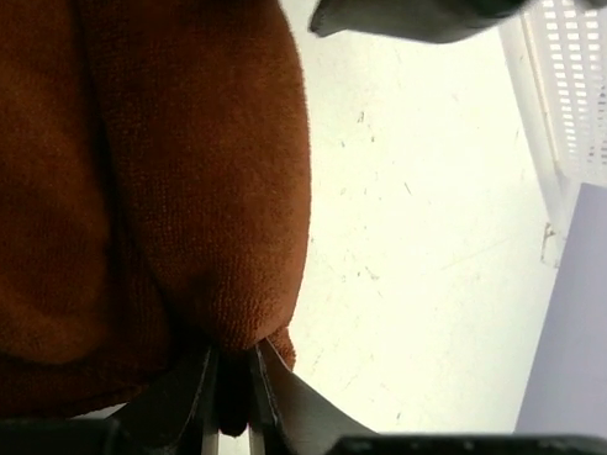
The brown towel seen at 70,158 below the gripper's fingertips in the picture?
no
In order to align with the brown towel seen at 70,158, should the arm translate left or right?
left
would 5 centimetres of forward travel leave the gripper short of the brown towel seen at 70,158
no
